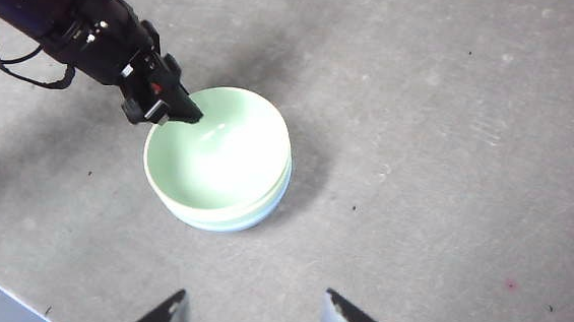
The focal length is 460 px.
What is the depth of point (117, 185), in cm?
51.6
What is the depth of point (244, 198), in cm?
46.4
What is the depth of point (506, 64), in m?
0.514
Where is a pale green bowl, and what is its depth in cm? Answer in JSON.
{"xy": [213, 169], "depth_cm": 47.8}
